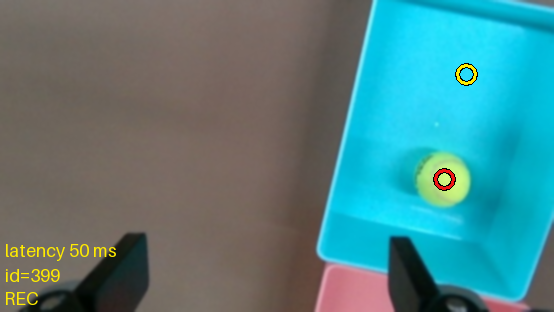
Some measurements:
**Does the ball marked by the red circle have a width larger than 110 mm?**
No

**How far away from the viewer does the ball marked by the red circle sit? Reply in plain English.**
The distance between the lens and the ball marked by the red circle is 480 mm.

